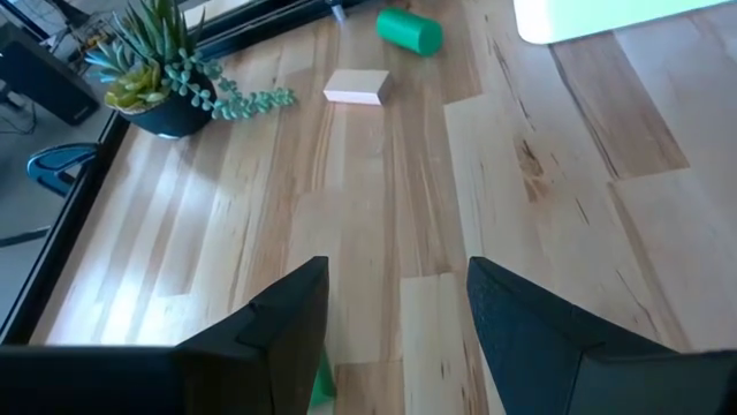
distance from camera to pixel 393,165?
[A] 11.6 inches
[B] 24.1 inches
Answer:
A
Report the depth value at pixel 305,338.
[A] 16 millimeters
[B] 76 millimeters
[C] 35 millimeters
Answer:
B
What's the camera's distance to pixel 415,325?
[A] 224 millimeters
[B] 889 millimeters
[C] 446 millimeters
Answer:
A
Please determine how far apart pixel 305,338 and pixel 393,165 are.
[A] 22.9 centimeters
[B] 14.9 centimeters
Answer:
A
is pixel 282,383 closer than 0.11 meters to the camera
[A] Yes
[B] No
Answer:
A
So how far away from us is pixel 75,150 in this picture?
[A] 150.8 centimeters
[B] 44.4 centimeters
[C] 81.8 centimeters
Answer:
B
